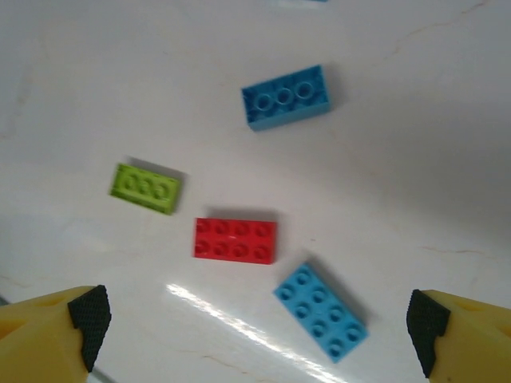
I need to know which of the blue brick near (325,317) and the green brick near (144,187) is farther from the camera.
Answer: The green brick
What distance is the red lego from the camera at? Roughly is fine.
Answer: 10 inches
